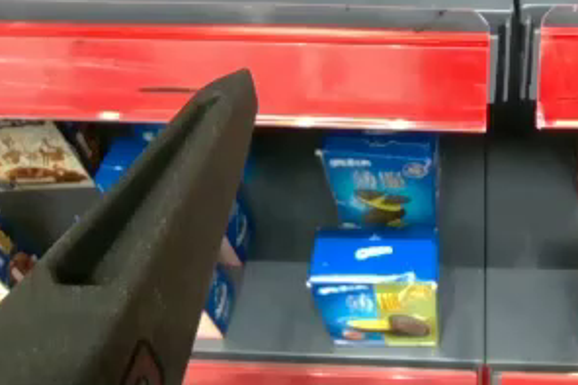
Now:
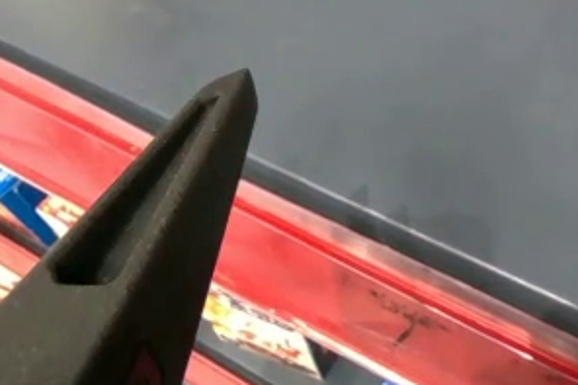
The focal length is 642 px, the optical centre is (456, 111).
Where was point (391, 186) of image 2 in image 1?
out of view
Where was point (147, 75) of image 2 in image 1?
out of view
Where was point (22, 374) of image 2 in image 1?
on the gripper
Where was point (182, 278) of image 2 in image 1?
on the gripper
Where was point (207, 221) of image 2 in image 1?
on the gripper
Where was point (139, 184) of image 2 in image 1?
on the gripper
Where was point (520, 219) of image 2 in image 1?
out of view
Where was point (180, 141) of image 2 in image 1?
on the gripper
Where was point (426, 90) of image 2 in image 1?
out of view
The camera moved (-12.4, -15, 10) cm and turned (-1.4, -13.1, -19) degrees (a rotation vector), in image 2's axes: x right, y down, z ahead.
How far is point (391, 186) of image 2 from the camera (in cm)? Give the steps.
Same point in image 1: out of view, so can't triangulate
Depth by eye ≈ 20.7 cm
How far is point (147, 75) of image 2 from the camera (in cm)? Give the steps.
Same point in image 1: out of view, so can't triangulate
Depth by eye ≈ 23.0 cm
